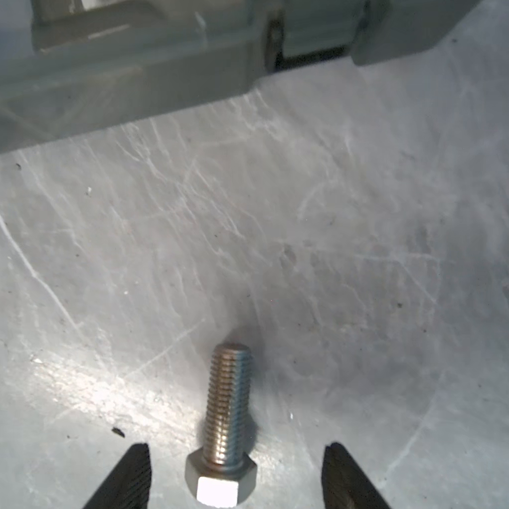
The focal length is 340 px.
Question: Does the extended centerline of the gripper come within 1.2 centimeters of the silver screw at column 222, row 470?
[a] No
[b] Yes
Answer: a

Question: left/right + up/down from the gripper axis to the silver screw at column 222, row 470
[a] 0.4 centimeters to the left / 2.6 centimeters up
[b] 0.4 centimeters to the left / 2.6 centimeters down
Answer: b

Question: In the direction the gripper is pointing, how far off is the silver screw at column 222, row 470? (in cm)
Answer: 1.5 centimeters

